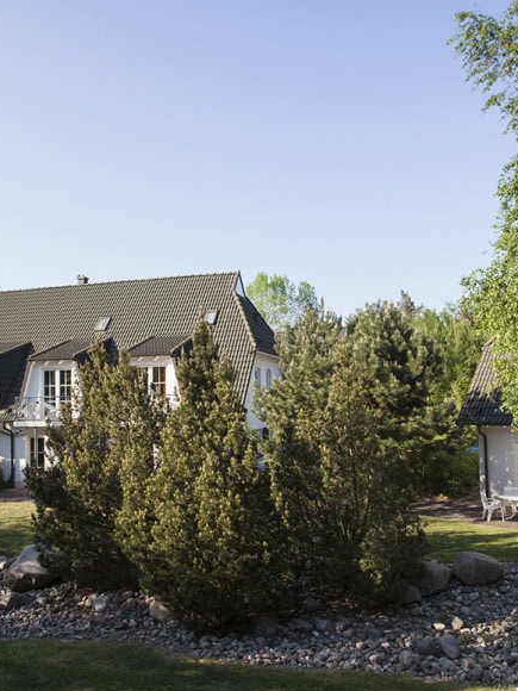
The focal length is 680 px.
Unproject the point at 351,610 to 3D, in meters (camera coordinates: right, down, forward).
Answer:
(1.56, 4.45, 11.46)

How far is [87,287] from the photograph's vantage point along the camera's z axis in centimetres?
3099

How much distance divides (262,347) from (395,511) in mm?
15827

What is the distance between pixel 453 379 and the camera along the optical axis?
3832 cm

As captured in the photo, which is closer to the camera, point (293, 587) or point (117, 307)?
point (293, 587)

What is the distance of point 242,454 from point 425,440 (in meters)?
10.6

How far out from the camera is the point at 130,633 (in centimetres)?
1089

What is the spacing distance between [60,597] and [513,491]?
12858mm

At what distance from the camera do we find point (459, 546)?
49.7ft

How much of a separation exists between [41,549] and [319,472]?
572cm

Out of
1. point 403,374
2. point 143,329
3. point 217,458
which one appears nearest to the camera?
point 217,458

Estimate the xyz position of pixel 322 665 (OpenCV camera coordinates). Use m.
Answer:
(0.87, 4.39, 9.34)

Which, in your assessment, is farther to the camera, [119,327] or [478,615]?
[119,327]

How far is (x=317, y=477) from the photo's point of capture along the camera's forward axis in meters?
11.6

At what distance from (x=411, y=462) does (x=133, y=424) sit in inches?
430

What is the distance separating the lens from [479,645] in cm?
998

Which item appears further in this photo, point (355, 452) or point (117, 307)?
point (117, 307)

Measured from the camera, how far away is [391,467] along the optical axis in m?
11.7

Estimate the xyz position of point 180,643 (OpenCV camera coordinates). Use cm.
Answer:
(-119, 453, 1032)

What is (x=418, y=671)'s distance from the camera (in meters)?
9.07

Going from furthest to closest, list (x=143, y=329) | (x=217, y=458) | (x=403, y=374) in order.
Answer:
(x=143, y=329) → (x=403, y=374) → (x=217, y=458)

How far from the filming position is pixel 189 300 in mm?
28158

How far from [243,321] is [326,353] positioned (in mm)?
6406
